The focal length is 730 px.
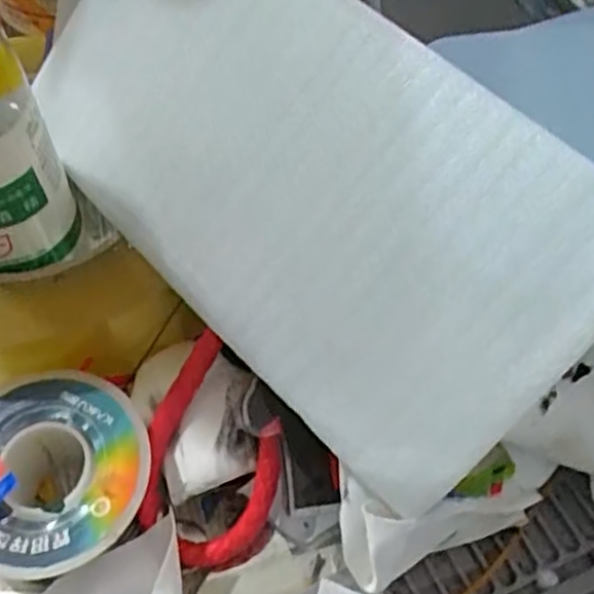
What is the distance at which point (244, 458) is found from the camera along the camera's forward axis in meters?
0.192

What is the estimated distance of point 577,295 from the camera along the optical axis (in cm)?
15.2

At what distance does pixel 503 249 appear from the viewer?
157mm

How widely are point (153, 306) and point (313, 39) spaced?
8.2 cm

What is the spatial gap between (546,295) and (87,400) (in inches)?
4.61

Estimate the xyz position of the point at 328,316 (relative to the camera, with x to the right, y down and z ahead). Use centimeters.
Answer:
(0.7, 0.4, 17.1)

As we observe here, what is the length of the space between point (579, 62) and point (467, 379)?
9.7 cm

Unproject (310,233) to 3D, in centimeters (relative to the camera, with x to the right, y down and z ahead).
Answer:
(0.3, -1.5, 17.5)

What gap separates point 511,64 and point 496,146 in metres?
0.048

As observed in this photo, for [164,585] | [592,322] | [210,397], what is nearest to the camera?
[592,322]

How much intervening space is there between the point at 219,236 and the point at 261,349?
31 millimetres

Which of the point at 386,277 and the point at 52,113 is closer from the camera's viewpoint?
the point at 386,277

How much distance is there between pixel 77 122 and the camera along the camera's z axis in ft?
0.690

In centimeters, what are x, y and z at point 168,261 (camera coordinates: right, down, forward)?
(-3.4, -0.9, 19.2)

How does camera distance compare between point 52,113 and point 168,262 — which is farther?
point 52,113

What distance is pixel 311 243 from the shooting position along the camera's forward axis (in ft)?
0.575

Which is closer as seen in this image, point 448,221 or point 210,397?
point 448,221

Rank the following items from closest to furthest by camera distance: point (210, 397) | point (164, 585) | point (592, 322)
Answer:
point (592, 322), point (164, 585), point (210, 397)

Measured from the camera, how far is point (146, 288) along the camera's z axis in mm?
194

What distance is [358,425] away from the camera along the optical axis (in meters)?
0.166

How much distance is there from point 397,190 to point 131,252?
0.075 metres

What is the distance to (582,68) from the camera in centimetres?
19.7

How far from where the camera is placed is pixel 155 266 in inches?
7.60
